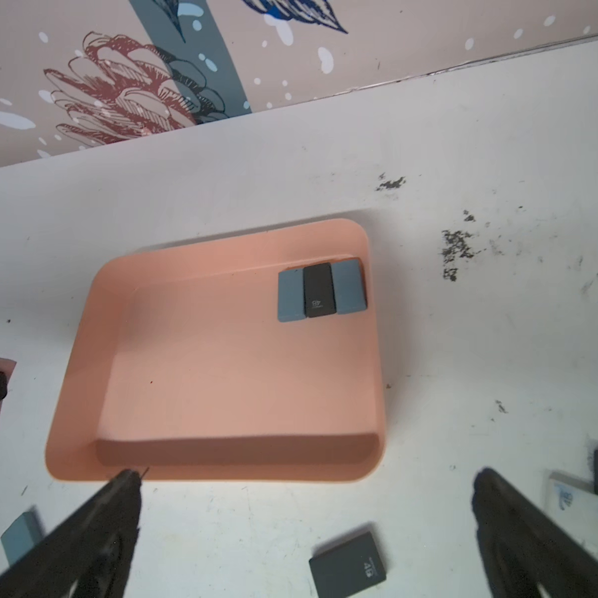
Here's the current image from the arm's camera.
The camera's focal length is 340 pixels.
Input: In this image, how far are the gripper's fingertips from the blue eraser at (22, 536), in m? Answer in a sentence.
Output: From the fingertips, the distance to the blue eraser at (22, 536) comes to 0.328 metres.
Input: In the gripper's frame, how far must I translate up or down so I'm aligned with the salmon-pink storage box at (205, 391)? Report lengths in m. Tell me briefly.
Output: You'd move 0.115 metres down.
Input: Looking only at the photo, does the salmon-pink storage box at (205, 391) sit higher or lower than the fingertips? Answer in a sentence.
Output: The salmon-pink storage box at (205, 391) is higher in the photo.
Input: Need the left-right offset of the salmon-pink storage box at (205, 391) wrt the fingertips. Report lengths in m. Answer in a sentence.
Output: For the fingers to line up with the salmon-pink storage box at (205, 391), the hand should shift 0.092 metres to the left.
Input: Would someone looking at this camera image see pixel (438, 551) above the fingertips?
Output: No.
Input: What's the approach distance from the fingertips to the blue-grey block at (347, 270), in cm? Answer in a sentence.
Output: Moving straight along its axis, the tool tip reaches the level of the blue-grey block at (347, 270) after 21.2 centimetres.
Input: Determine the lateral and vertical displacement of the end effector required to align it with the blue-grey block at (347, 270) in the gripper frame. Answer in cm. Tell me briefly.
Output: Move 3.4 centimetres to the right and 2.6 centimetres down.
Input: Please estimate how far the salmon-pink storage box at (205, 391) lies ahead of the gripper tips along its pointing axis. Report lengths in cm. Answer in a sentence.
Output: In the gripper's forward direction, the gap from the tips to the salmon-pink storage box at (205, 391) measures 16.7 centimetres.
